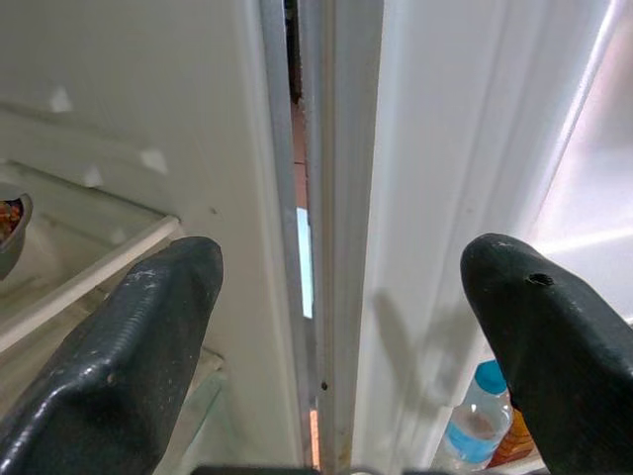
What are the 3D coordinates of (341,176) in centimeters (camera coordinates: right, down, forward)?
(1.2, -3.2, 20.7)

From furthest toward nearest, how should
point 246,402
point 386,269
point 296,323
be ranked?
point 246,402, point 296,323, point 386,269

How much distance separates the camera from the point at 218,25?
195 millimetres

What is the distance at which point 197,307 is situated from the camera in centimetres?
8.1

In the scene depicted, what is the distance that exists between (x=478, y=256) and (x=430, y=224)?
119 mm

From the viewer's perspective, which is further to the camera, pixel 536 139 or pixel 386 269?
pixel 386 269

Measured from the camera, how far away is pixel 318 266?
0.856ft

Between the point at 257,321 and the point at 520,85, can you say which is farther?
the point at 257,321

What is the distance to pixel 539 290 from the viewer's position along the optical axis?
0.237 feet

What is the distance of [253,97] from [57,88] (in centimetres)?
16.5

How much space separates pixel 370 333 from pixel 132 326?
24.6 centimetres

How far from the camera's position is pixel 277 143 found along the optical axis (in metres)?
0.226

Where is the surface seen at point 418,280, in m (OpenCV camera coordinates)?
(0.060, 0.025, 0.239)

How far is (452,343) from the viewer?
0.826 ft

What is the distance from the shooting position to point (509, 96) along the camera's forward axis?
154mm

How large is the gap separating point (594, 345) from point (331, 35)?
15.1 cm

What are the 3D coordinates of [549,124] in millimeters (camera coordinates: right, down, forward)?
(88, -44, 152)

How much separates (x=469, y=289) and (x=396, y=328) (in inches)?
7.29

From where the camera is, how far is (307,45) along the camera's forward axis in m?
0.178

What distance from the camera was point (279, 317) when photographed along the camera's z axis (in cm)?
32.2

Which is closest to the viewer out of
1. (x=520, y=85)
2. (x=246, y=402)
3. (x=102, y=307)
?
(x=102, y=307)

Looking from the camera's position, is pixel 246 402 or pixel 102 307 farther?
pixel 246 402
